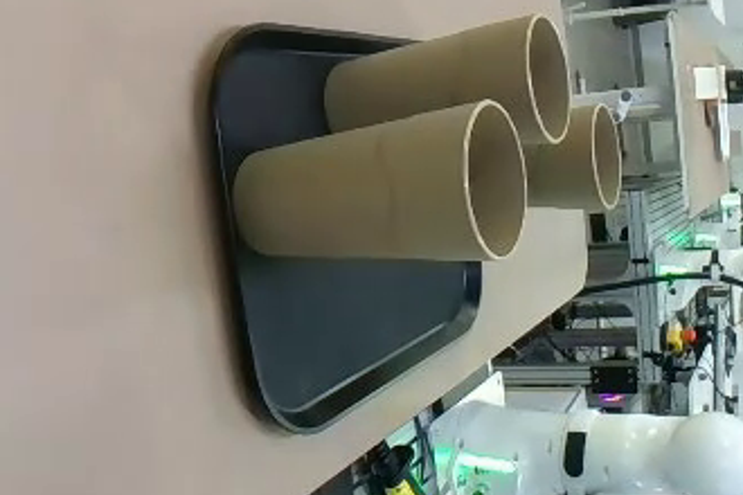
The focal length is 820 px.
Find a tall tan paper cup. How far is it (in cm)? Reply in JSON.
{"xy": [509, 64], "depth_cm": 48.4}
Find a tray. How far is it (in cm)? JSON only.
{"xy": [329, 329], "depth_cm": 55.6}
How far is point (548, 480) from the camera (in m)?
1.028
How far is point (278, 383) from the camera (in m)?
0.499
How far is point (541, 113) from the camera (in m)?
0.533
